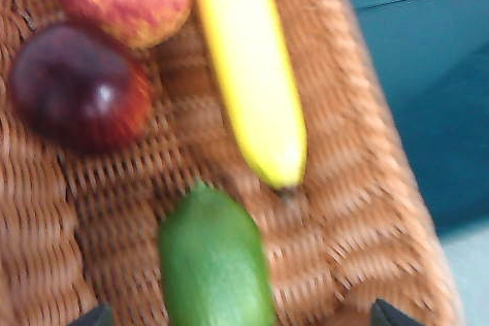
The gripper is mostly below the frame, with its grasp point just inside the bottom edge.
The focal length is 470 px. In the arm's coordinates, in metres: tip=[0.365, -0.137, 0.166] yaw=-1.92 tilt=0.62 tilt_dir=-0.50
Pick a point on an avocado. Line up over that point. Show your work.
Avocado: at (216, 282)
Where the gripper would land: (226, 318)
Error right in the image: about -0.005 m
Error up in the image: about 0.015 m
Image right, in the arm's axes = (cos(yaw), sin(yaw)) = (cos(-1.92), sin(-1.92)) = (-0.342, -0.940)
Image up, in the arm's axes = (-sin(yaw), cos(yaw)) = (0.940, -0.342)
Move = error right * image right + error up * image up = -0.005 * (-0.342, -0.940) + 0.015 * (0.940, -0.342) = (0.016, 0.000) m
New position = tip + move = (0.365, -0.137) + (0.016, 0.000) = (0.381, -0.137) m
Distance to move = sqrt(0.016^2 + 0.000^2) = 0.016 m
Lined up before the move (within 0.02 m)? 0.016 < 0.02, so yes
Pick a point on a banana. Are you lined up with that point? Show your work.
Banana: at (248, 63)
Where the gripper would land: (226, 318)
Error right in the image: about 0.012 m
Error up in the image: about 0.126 m
Image right, in the arm's axes = (cos(yaw), sin(yaw)) = (cos(-1.92), sin(-1.92)) = (-0.342, -0.940)
Image up, in the arm's axes = (-sin(yaw), cos(yaw)) = (0.940, -0.342)
Move = error right * image right + error up * image up = 0.012 * (-0.342, -0.940) + 0.126 * (0.940, -0.342) = (0.114, -0.054) m
New position = tip + move = (0.365, -0.137) + (0.114, -0.054) = (0.479, -0.191) m
Distance to move = sqrt(0.114^2 + (-0.054)^2) = 0.126 m
Lined up (within 0.02 m)? 0.126 >= 0.02, so no
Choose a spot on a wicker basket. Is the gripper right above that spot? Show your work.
Wicker basket: at (350, 213)
Where the gripper would land: (226, 318)
Error right in the image: about 0.067 m
Error up in the image: about 0.053 m
Image right, in the arm's axes = (cos(yaw), sin(yaw)) = (cos(-1.92), sin(-1.92)) = (-0.342, -0.940)
Image up, in the arm's axes = (-sin(yaw), cos(yaw)) = (0.940, -0.342)
Move = error right * image right + error up * image up = 0.067 * (-0.342, -0.940) + 0.053 * (0.940, -0.342) = (0.027, -0.081) m
New position = tip + move = (0.365, -0.137) + (0.027, -0.081) = (0.392, -0.218) m
Distance to move = sqrt(0.027^2 + (-0.081)^2) = 0.085 m
Lined up (within 0.02 m)? 0.085 >= 0.02, so no
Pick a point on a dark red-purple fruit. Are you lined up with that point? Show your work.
Dark red-purple fruit: at (84, 85)
Where the gripper would land: (226, 318)
Error right in the image: about -0.063 m
Error up in the image: about 0.100 m
Image right, in the arm's axes = (cos(yaw), sin(yaw)) = (cos(-1.92), sin(-1.92)) = (-0.342, -0.940)
Image up, in the arm's axes = (-sin(yaw), cos(yaw)) = (0.940, -0.342)
Move = error right * image right + error up * image up = -0.063 * (-0.342, -0.940) + 0.100 * (0.940, -0.342) = (0.116, 0.025) m
New position = tip + move = (0.365, -0.137) + (0.116, 0.025) = (0.481, -0.112) m
Distance to move = sqrt(0.116^2 + 0.025^2) = 0.119 m
Lined up (within 0.02 m)? 0.119 >= 0.02, so no
